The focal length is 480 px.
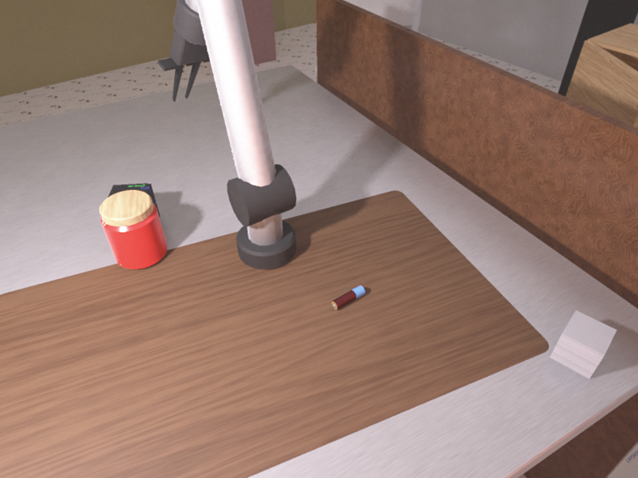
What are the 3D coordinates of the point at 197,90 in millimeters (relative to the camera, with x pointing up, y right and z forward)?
(382, -313, 1228)

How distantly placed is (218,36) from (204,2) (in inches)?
1.50

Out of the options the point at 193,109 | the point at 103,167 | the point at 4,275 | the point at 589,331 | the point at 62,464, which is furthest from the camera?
the point at 193,109

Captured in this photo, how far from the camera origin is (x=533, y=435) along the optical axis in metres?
0.523

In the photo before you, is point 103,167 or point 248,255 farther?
point 103,167

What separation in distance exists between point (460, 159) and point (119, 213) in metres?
0.684

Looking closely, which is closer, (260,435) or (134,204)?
(260,435)

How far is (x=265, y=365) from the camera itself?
593 mm

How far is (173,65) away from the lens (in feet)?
2.520

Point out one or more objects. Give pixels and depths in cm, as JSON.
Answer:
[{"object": "cube", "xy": [583, 344], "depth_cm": 55.7}, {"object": "battery", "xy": [348, 297], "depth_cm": 66.2}, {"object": "jar", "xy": [133, 229], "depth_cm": 67.4}]

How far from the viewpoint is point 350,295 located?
664 millimetres

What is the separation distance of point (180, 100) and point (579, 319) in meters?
0.997

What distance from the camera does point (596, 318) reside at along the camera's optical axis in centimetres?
64.7

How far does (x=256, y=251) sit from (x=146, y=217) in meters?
0.164

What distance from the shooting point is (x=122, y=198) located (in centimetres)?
69.8

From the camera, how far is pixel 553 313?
2.147ft

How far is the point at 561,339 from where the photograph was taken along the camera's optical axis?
573mm

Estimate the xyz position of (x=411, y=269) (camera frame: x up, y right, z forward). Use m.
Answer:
(-0.047, 0.140, 0.721)
